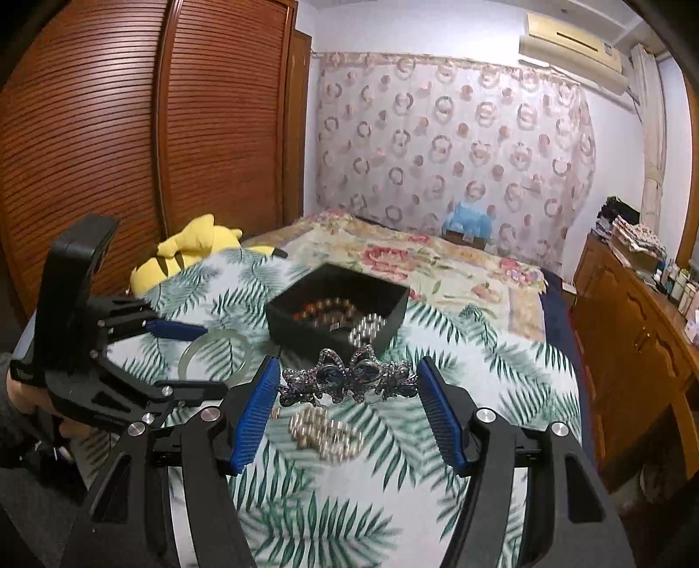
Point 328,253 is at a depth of 123.3 cm.
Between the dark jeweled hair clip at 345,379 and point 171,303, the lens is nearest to the dark jeweled hair clip at 345,379.
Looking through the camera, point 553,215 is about 150.5 cm away.
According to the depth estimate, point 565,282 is 164.8 cm from the camera.
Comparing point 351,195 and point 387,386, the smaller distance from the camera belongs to point 387,386.
